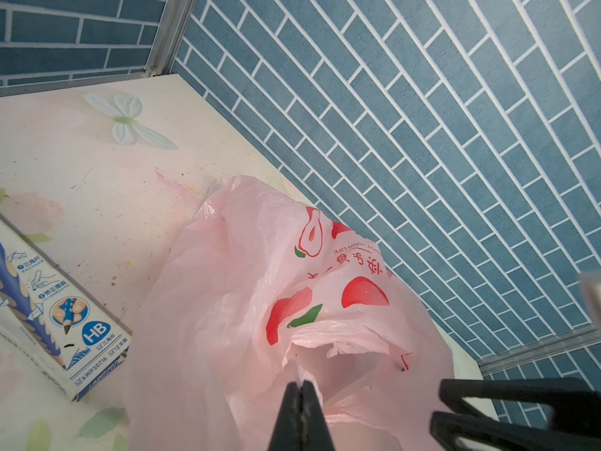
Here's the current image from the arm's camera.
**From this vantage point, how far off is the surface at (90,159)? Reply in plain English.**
The z-distance from the camera to the surface at (90,159) is 29.3 cm.

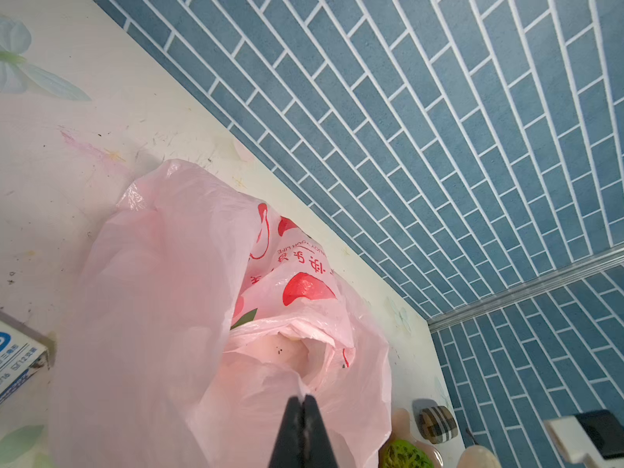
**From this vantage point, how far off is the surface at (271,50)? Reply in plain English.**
The z-distance from the camera to the surface at (271,50) is 48.0 cm.

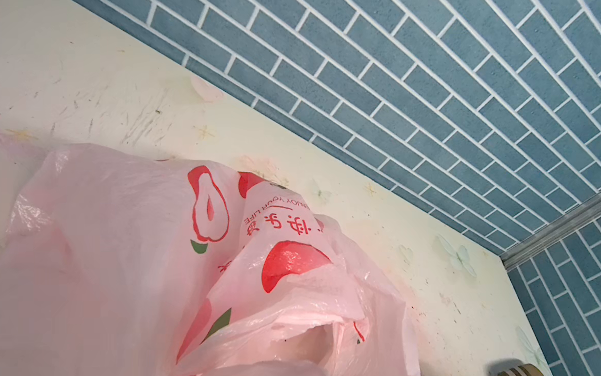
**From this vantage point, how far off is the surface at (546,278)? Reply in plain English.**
The z-distance from the camera to the surface at (546,278) is 80.5 cm.

